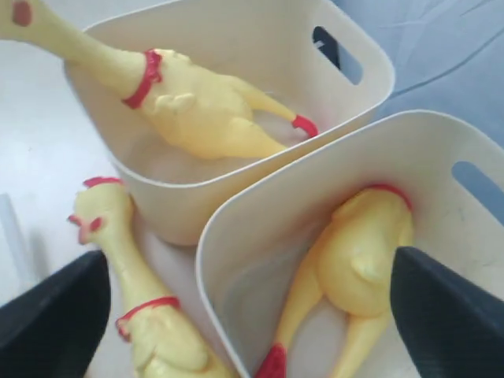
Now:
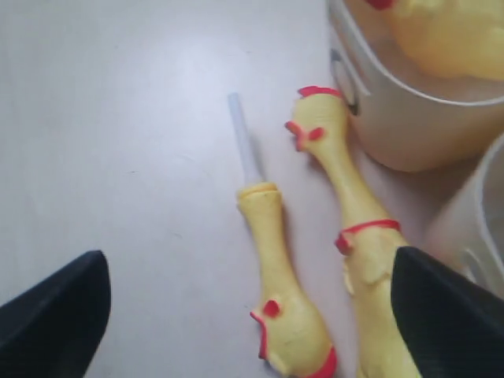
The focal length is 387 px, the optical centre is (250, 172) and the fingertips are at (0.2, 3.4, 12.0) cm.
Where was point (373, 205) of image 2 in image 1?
[150, 286]
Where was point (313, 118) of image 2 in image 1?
[94, 209]
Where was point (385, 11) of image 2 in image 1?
[138, 110]
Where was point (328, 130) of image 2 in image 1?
[108, 218]
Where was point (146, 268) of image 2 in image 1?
out of view
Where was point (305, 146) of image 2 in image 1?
[87, 238]
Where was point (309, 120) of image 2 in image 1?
[89, 212]
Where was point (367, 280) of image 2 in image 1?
[139, 365]
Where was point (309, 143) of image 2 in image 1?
[91, 235]
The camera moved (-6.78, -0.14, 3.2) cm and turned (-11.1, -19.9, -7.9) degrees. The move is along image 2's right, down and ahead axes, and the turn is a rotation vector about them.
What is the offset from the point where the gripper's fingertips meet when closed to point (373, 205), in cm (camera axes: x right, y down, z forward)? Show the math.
Match in image 1: (150, 286)
Lens distortion: small
With the camera's turn undone = (150, 286) rotated by (11.1, 19.9, 7.9) degrees = (279, 201)
Disparity in x = 279 - 373 = -94 px
Pixels from centre = 279 - 250 = 29 px
Depth = (focal length * move right - pixels from centre * move ahead) / disparity = (387 * (-6.78) - 29 * 3.2) / (-94) = (-2623.86 - 92.8) / (-94) = -2716.66 / (-94) = 28.9 cm
Right of the camera = (x - centre x) * depth / focal length = (373 - 250) * 28.9 / 387 = 9.2 cm
Down from the camera = (y - centre y) * depth / focal length = (205 - 172) * 28.9 / 387 = 2.5 cm
From the fingertips = (right, down, depth) - fingertips = (9.2, 2.5, 28.9) - (0.2, 3.4, 12.0) = (9.0, -0.9, 16.9) cm
Is that point where the fingertips would close? no
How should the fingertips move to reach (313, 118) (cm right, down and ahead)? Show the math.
Match in image 1: (94, 209)
Lens distortion: small
With the camera's turn undone = (94, 209) rotated by (11.1, 19.9, 7.9) degrees = (237, 122)
Disparity in x = 237 - 313 = -76 px
Pixels from centre = 237 - 250 = -13 px
Depth = (focal length * move right - pixels from centre * move ahead) / disparity = (387 * (-6.78) - (-13) * 3.2) / (-76) = (-2623.86 - (-41.6)) / (-76) = -2582.26 / (-76) = 34.0 cm
Right of the camera = (x - centre x) * depth / focal length = (313 - 250) * 34.0 / 387 = 5.5 cm
Down from the camera = (y - centre y) * depth / focal length = (118 - 172) * 34.0 / 387 = -4.7 cm
From the fingertips = (right, down, depth) - fingertips = (5.5, -4.7, 34.0) - (0.2, 3.4, 12.0) = (5.3, -8.1, 22.0) cm
Is that point where the fingertips would close? no
